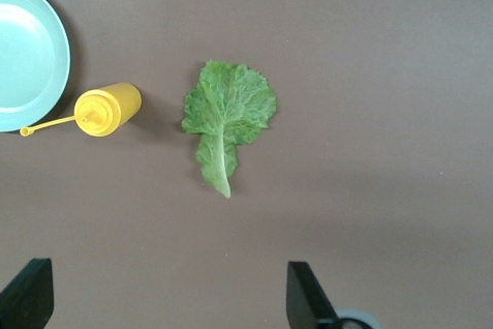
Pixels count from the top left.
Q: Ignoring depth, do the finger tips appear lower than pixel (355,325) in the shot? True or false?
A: False.
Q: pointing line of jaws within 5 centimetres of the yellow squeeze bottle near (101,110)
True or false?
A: False.
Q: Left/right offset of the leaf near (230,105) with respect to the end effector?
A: Right 5.4 centimetres.
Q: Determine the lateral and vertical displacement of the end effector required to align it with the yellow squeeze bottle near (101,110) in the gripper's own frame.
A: Left 8.2 centimetres and up 4.8 centimetres.
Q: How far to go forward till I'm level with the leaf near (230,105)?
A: 35.9 centimetres.
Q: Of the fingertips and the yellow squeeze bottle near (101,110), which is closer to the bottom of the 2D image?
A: The fingertips.
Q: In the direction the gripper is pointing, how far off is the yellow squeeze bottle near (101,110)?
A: 23.2 centimetres.
